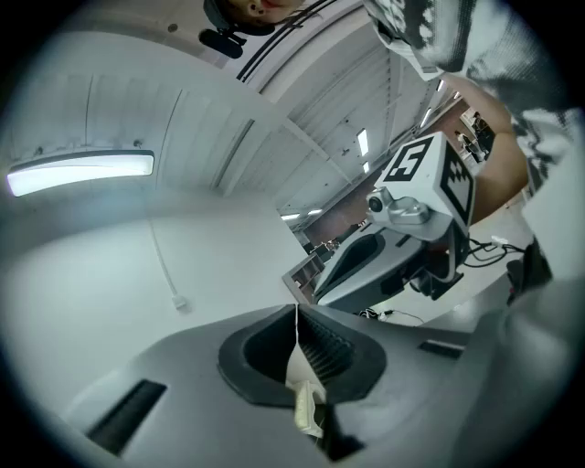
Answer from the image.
Of the spot at pixel 216,139 and the spot at pixel 404,293, the one farther from the camera is the spot at pixel 404,293.
The range from the camera to the spot at pixel 328,176 is 4.12 m.
The range from the camera to the spot at pixel 240,188 is 2.35 m.
From where the picture was taken, the spot at pixel 216,263 is about 1.31 m away.
The additional distance from the camera to the spot at pixel 332,180, beyond the spot at pixel 277,141, is 2.67 m.
